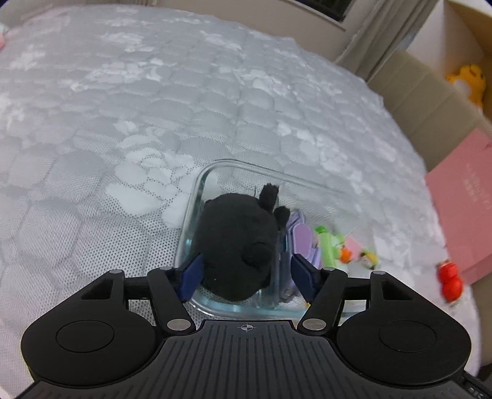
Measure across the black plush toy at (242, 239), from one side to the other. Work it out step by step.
Real size: about 6.0 cm
Edges: (197, 226), (275, 249)
Size in the image = sqrt((275 - 197)^2 + (249 - 226)^2) = 81 px
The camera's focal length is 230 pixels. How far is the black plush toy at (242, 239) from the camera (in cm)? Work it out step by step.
Depth = focal length * real size / size in the image = 230 * 6.0 / 81 = 17.0 cm
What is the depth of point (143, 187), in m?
0.223
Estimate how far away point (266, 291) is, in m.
0.167
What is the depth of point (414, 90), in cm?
74.2
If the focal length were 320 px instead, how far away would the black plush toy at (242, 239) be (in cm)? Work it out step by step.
Depth = focal length * real size / size in the image = 320 * 6.0 / 81 = 23.7 cm
